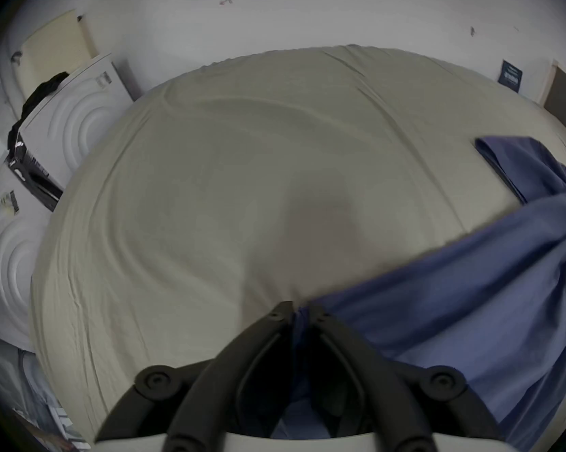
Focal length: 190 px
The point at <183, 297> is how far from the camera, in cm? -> The point at <183, 297> sits about 12.3 centimeters away.
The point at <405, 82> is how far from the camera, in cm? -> The point at <405, 82> sits about 22.9 centimeters away.
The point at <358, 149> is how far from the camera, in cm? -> The point at <358, 149> sits about 15.6 centimeters away.
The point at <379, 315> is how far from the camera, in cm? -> The point at <379, 315> sits about 9.8 centimeters away.
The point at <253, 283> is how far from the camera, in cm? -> The point at <253, 283> sits about 11.8 centimeters away.
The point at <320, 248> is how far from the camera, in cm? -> The point at <320, 248> sits about 12.0 centimeters away.
